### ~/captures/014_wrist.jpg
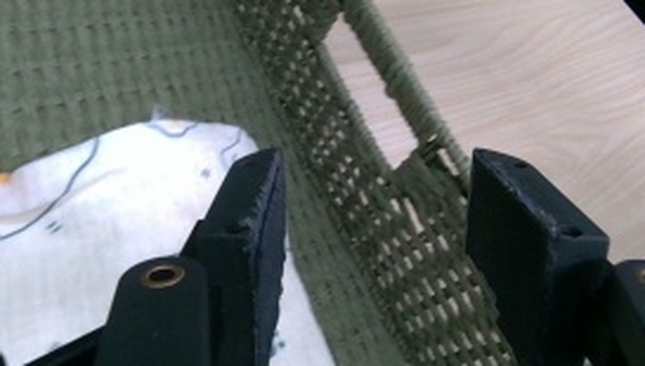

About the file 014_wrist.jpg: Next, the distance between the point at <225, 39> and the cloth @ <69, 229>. The distance is about 164 mm.
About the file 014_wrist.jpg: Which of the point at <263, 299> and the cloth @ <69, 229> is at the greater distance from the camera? That would be the cloth @ <69, 229>.
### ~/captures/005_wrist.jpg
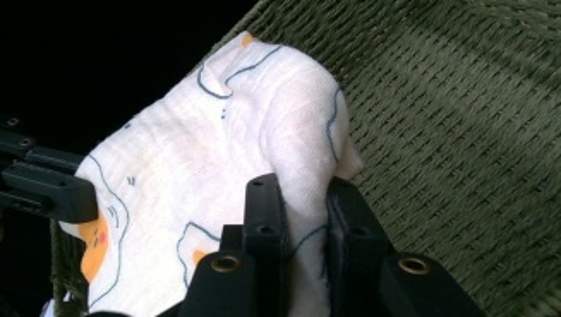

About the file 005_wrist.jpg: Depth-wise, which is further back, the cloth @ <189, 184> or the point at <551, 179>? I think the point at <551, 179>.
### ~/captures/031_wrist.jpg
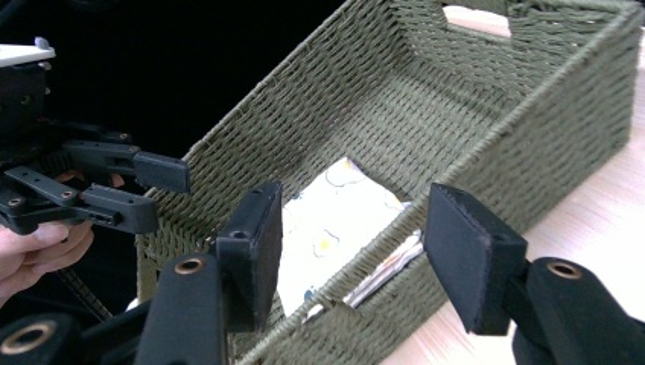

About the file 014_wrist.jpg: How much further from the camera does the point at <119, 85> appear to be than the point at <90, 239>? By about 63 mm.
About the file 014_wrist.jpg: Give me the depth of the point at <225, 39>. 334 mm, roughly.
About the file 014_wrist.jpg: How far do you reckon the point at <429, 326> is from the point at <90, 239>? Looks like 163 mm.
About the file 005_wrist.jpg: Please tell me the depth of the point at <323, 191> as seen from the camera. Somewhere near 91 mm.
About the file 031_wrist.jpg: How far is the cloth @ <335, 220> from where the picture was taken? It's 322 mm away.
